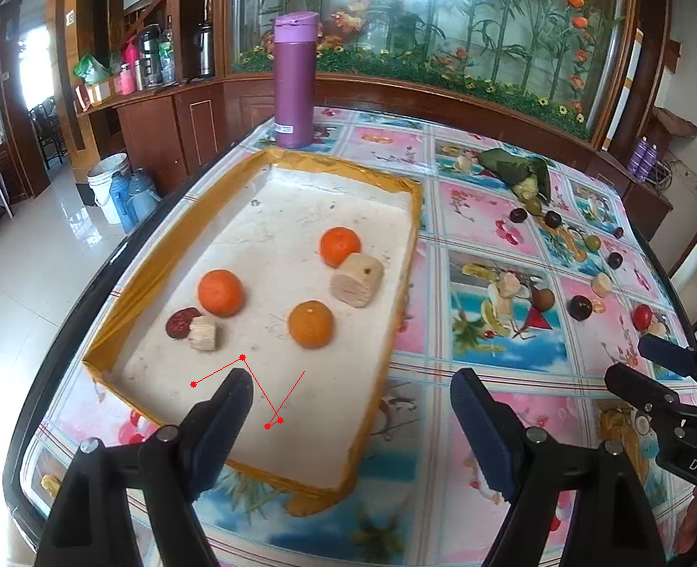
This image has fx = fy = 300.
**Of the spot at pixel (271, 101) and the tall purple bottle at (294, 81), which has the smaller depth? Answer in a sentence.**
I'd say the tall purple bottle at (294, 81).

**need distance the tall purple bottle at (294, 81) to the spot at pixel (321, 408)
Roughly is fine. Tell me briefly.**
Close to 16 inches.

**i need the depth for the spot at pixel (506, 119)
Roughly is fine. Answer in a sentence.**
It's roughly 40 inches from the lens.

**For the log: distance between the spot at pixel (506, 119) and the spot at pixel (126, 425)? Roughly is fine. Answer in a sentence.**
It's about 57 inches.

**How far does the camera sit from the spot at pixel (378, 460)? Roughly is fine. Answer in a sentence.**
It's about 6 inches away.

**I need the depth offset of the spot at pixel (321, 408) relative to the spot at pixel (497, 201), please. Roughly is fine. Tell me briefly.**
Looks like -8 inches.

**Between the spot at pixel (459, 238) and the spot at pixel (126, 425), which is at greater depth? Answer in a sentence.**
That would be the spot at pixel (459, 238).

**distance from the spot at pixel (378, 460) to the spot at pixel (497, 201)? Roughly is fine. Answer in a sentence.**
I'd say 15 inches.

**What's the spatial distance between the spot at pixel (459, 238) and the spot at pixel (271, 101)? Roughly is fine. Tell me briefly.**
Estimated: 48 inches.

